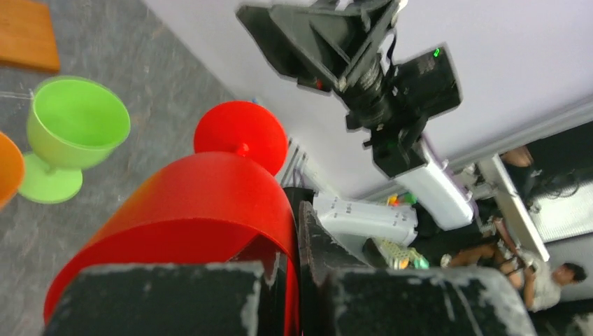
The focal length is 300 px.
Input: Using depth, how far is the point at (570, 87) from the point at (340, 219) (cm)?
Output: It comes to 55.0 cm.
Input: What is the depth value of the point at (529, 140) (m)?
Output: 0.677 m, roughly.
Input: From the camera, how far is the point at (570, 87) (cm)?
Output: Approximately 61.0 cm.
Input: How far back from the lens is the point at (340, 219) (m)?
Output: About 0.540 m.
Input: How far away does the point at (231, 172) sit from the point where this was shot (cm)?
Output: 11.8 cm or so.
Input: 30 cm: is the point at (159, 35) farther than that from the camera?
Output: yes
